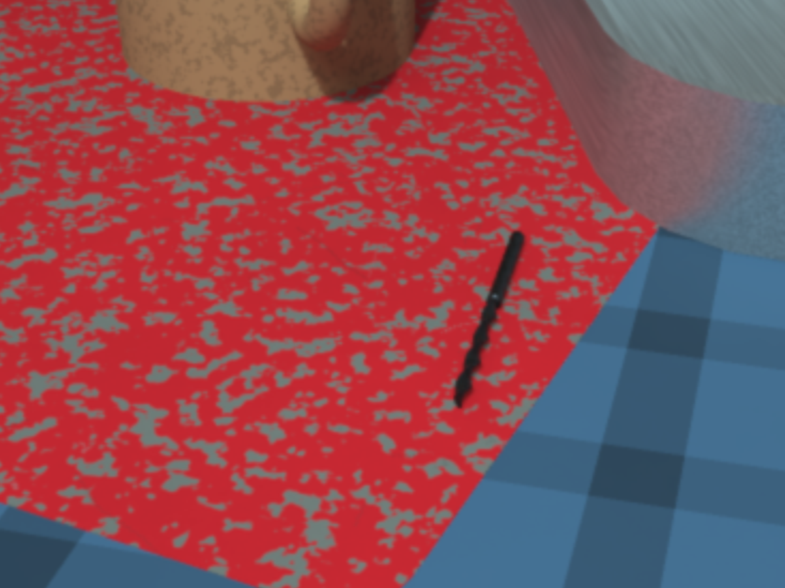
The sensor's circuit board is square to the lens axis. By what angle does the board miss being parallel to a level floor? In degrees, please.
58

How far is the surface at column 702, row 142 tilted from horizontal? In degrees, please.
90

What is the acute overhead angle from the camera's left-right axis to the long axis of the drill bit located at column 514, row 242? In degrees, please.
76

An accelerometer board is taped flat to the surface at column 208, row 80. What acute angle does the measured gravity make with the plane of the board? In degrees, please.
1

